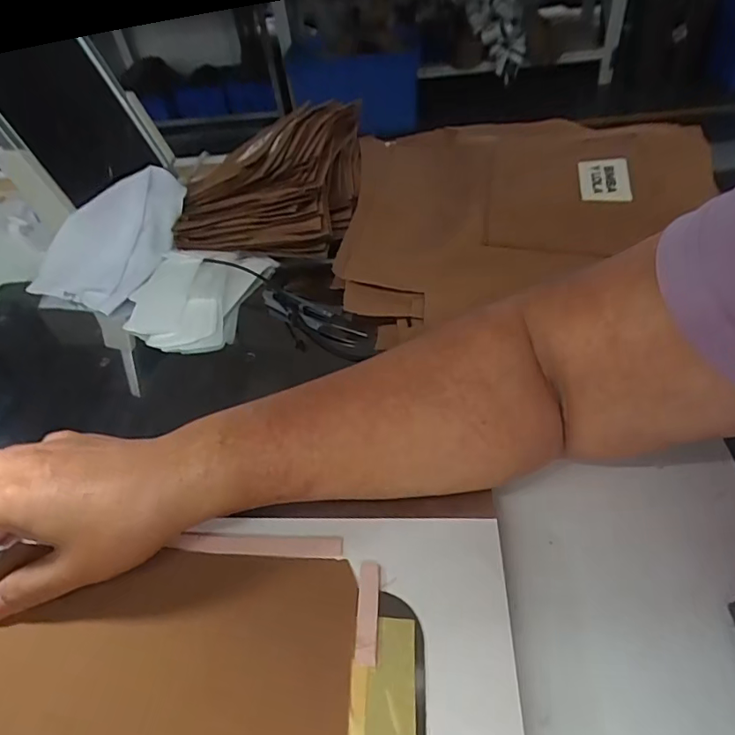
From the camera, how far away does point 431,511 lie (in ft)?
0.949

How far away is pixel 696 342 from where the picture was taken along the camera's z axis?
0.216m

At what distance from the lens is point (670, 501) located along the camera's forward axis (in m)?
0.307

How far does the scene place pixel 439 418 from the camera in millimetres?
271

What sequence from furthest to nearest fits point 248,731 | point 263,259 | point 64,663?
point 263,259 > point 64,663 > point 248,731

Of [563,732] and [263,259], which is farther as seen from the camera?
[263,259]

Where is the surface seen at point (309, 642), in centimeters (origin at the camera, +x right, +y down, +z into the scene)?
(-2.8, 13.2, 24.9)

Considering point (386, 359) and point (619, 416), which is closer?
point (619, 416)

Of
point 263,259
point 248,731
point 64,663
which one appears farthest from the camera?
point 263,259

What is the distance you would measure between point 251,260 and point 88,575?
1.024 ft

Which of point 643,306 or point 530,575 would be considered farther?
point 530,575

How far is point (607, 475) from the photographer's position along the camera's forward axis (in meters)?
0.321

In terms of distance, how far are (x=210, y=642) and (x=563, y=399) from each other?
0.220m

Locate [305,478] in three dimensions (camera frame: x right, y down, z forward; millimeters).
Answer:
(-32, 57, 266)

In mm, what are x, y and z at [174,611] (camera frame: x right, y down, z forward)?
(-99, 125, 266)

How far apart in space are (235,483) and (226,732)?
0.350 feet

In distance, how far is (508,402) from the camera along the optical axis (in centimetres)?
27.4

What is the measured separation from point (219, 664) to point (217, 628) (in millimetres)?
16

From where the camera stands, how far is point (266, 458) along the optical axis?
25.9 centimetres

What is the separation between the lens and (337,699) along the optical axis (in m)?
0.230

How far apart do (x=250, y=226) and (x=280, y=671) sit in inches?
14.33

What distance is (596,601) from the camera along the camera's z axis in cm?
27.0

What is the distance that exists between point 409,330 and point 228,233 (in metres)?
0.203
